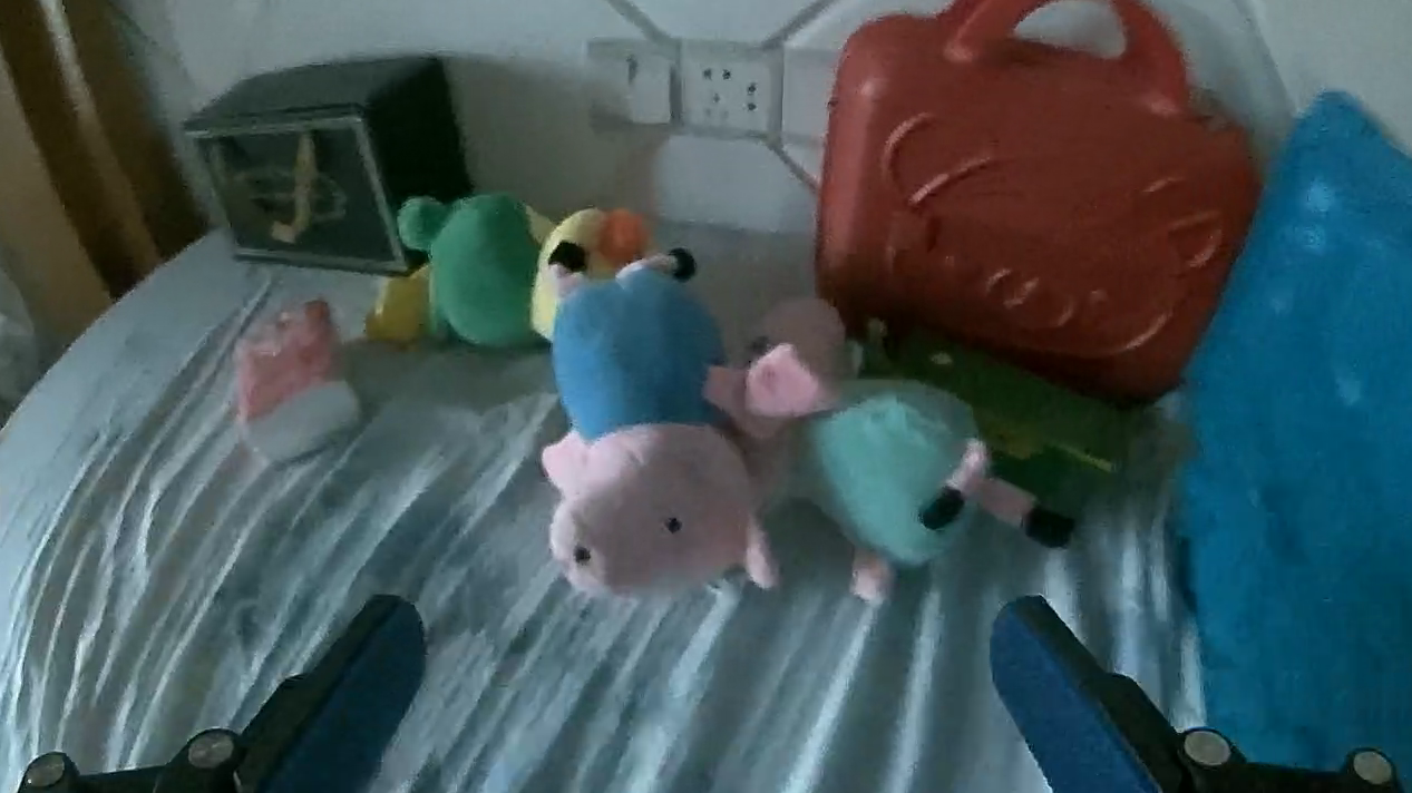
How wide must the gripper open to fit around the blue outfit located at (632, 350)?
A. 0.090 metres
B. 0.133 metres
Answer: A.
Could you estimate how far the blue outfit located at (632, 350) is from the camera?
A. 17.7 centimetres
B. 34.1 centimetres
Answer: B.
